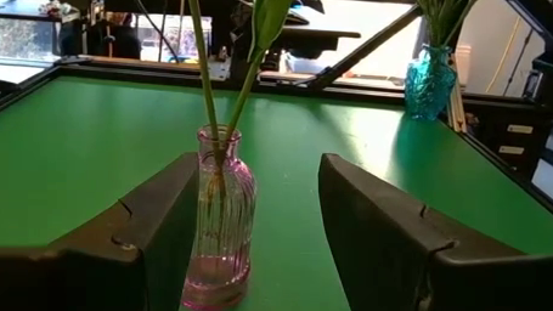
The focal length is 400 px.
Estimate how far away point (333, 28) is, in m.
1.189
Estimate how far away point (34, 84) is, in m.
0.683
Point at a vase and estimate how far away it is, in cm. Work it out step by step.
Position in the image: (432, 74)
Edge pixels: (426, 119), (434, 47)
Apparent size = sqrt((434 - 426)^2 + (119 - 47)^2) = 72 px
Real size ≈ 12.8 cm
Distance = focal length * real size / apparent size = 400 * 12.8 / 72 = 71.1 cm
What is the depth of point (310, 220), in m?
0.399
